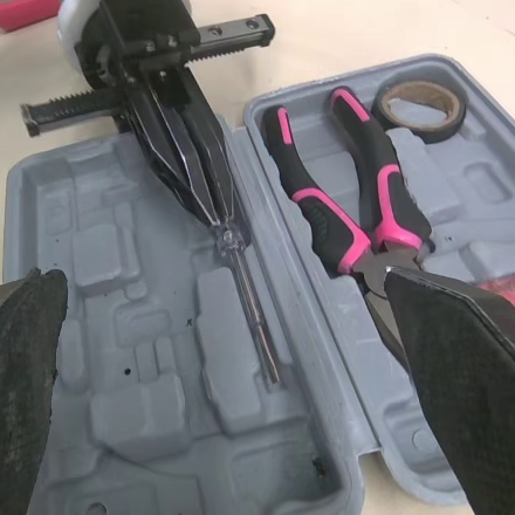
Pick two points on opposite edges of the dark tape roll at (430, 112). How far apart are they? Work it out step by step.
Real size ~ 4.6 cm
Endpoints: (377, 94), (461, 123)
Size in the image = sqrt((461 - 377)**2 + (123 - 94)**2) = 89 px
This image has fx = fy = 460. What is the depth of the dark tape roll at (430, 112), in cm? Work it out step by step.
Depth = focal length * real size / size in the image = 460 * 4.6 / 89 = 23.8 cm
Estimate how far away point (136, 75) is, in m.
0.20
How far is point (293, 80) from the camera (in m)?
0.29
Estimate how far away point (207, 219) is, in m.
0.20
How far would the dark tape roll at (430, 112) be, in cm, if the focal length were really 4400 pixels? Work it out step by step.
Depth = focal length * real size / size in the image = 4400 * 4.6 / 89 = 227.4 cm
